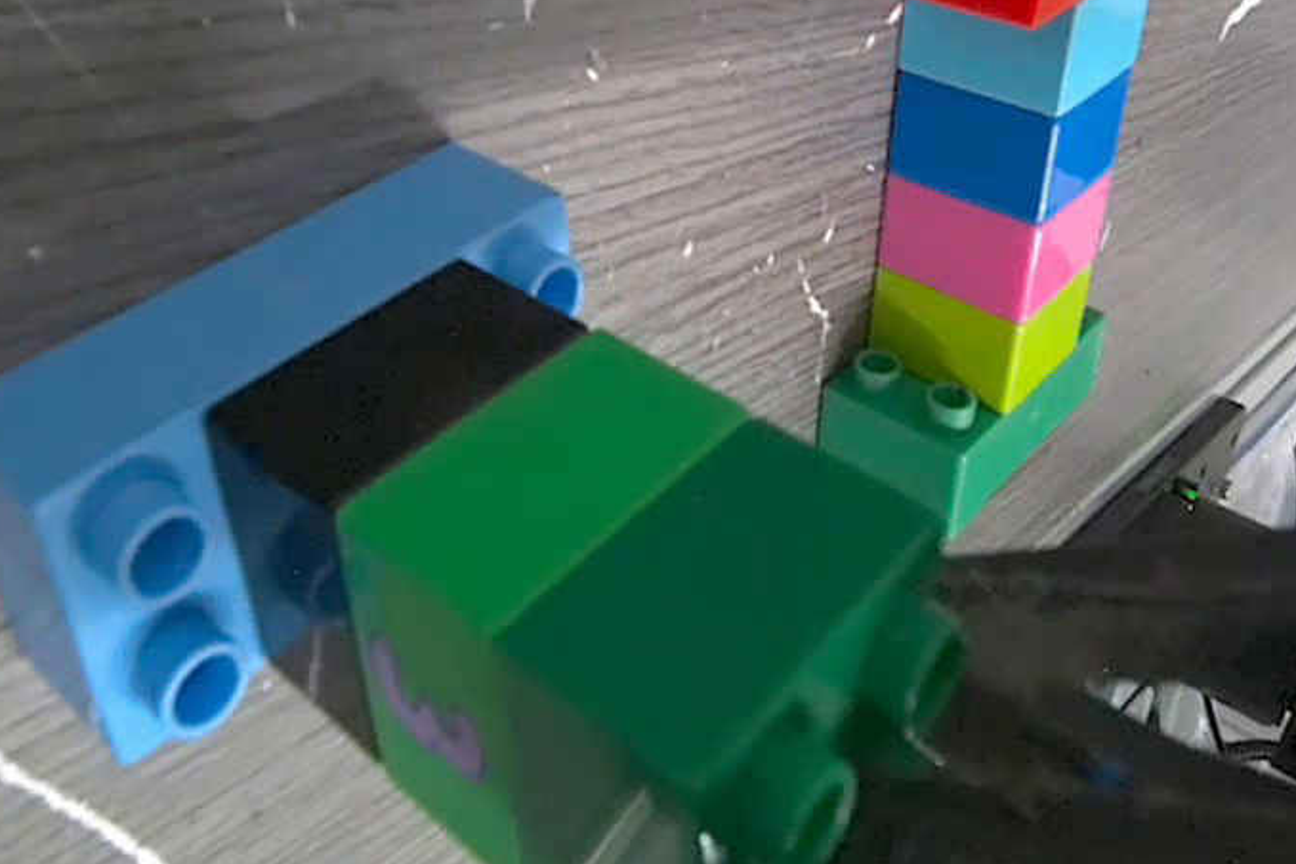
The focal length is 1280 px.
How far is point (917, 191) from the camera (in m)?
0.236
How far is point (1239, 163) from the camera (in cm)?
44.8
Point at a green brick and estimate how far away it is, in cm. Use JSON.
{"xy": [512, 498], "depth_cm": 10.2}
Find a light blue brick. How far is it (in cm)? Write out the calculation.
Position in the image: (1058, 61)
Edges: (901, 70), (1144, 33)
Size in the image = √((1144 - 901)² + (70 - 33)²) = 246 px
Physical size ≈ 4.2 cm
Distance = focal length × physical size / size in the image = 1280 × 4.2 / 246 = 21.9 cm
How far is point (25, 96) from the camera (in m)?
0.112
